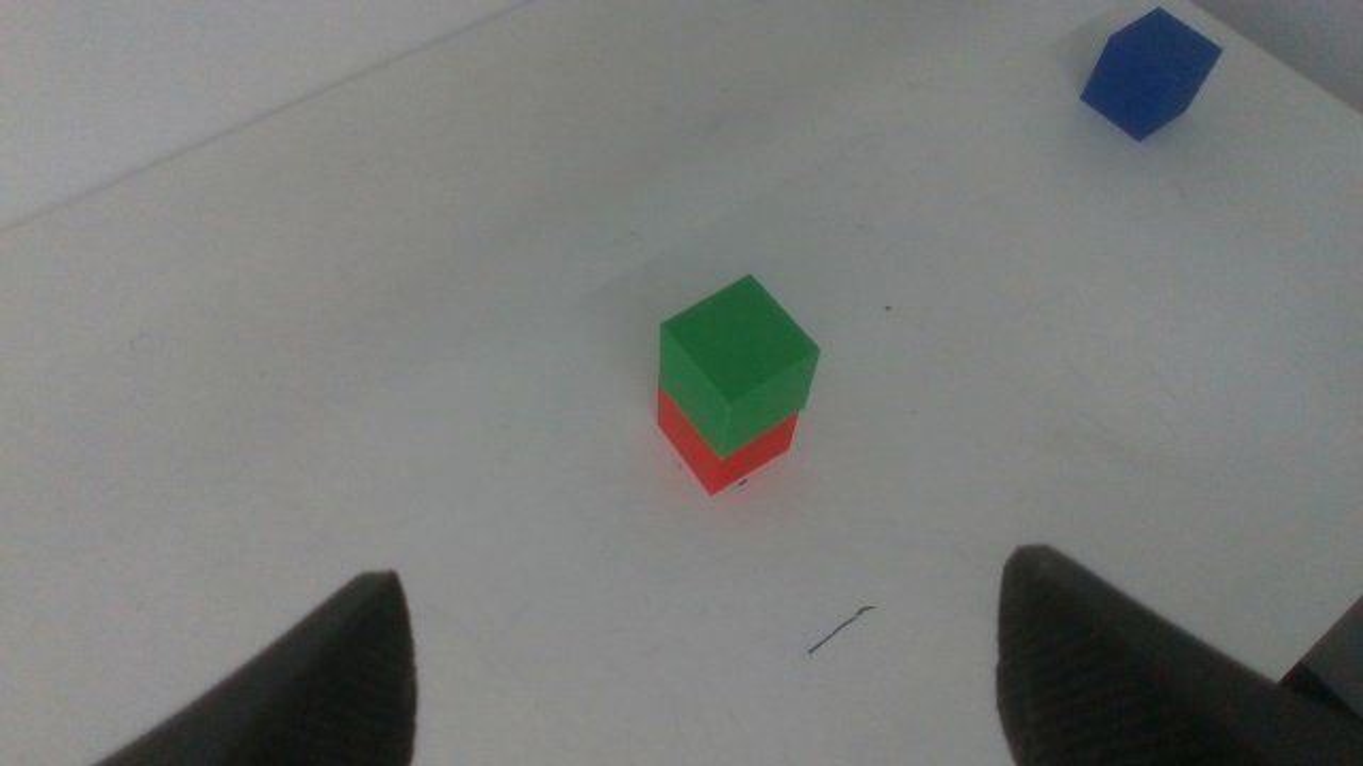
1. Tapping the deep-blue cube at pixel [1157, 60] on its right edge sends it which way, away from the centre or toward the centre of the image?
toward the centre
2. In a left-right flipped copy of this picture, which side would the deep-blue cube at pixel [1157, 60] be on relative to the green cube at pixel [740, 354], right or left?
left
